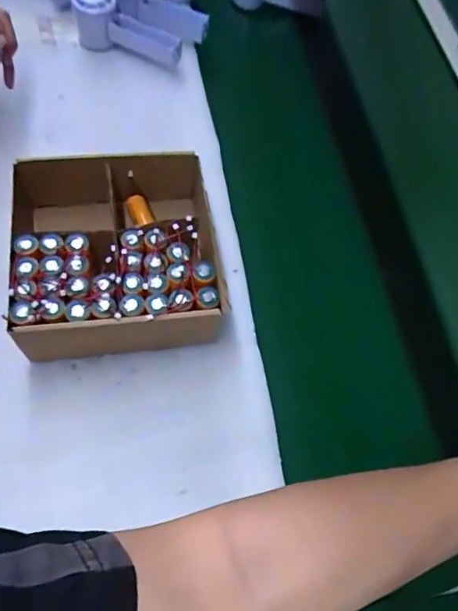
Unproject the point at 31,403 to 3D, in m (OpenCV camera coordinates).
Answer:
(-0.185, 0.091, 0.453)

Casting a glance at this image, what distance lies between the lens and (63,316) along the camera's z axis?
41.6 centimetres

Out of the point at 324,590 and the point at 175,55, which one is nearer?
the point at 324,590

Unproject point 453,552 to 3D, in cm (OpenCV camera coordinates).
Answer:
(14.1, 15.5, 29.6)

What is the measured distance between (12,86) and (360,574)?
2.034 feet

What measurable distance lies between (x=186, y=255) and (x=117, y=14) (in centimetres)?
40.9

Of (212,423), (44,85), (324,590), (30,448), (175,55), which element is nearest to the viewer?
(324,590)

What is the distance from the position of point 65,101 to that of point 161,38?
15.4 centimetres

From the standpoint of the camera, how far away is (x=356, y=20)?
0.782m

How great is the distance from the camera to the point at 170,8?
2.145 feet

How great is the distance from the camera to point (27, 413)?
0.450m

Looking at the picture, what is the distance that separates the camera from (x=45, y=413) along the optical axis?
451mm

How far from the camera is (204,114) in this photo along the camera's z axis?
75.5 centimetres

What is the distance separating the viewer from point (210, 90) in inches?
28.17

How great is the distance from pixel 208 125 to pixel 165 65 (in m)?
0.116

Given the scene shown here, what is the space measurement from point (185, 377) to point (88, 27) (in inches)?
19.12

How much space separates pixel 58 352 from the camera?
0.457m

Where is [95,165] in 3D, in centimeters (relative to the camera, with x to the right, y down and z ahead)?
(-13.7, -14.3, 49.9)

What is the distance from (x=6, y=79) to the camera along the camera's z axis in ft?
1.883

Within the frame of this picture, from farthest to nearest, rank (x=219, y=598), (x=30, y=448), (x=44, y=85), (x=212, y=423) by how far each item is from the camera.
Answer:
(x=44, y=85) > (x=212, y=423) > (x=30, y=448) > (x=219, y=598)

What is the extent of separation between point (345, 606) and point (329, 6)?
83.4cm

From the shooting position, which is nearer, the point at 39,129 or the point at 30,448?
the point at 30,448

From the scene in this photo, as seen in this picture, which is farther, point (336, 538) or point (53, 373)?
point (53, 373)
